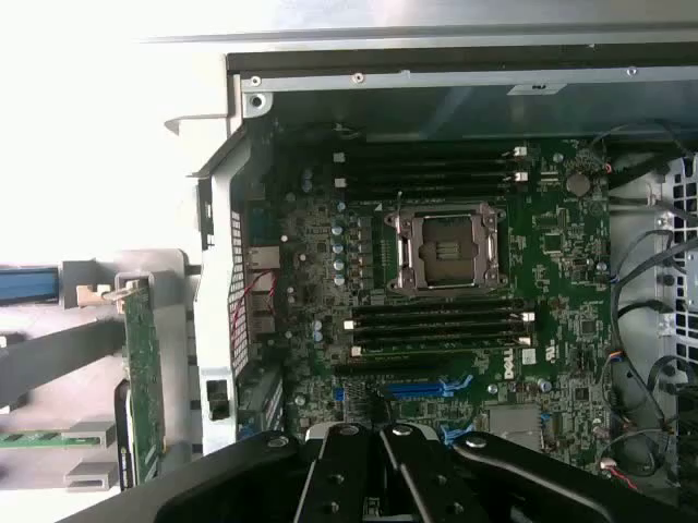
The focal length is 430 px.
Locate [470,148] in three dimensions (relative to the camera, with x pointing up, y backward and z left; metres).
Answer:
(0.098, -0.357, -0.102)

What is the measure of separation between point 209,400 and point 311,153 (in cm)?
21.7

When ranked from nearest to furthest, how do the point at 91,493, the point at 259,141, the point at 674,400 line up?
1. the point at 259,141
2. the point at 674,400
3. the point at 91,493

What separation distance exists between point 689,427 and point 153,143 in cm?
48.6

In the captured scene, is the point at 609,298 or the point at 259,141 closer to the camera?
the point at 259,141

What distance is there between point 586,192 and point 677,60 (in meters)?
0.159

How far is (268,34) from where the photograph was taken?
365mm

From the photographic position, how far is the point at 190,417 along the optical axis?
376 mm

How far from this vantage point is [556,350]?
0.366m

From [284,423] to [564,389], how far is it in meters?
0.243

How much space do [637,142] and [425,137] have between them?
0.614 feet

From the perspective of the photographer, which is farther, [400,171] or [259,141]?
[400,171]

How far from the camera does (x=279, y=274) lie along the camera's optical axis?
0.355m

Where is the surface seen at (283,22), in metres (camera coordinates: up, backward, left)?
(0.209, -0.365, 0.056)

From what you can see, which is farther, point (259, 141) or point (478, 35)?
point (478, 35)

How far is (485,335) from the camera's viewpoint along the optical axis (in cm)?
35.9

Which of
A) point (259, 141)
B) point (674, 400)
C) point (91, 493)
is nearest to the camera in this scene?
point (259, 141)

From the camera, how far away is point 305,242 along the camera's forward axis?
357 mm

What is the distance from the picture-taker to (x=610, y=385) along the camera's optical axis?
0.370m

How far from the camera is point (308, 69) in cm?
20.5

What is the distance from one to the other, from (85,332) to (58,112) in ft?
0.632

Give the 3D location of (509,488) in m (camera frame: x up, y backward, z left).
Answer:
(-0.047, -0.090, -0.034)

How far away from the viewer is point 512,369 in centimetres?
36.6
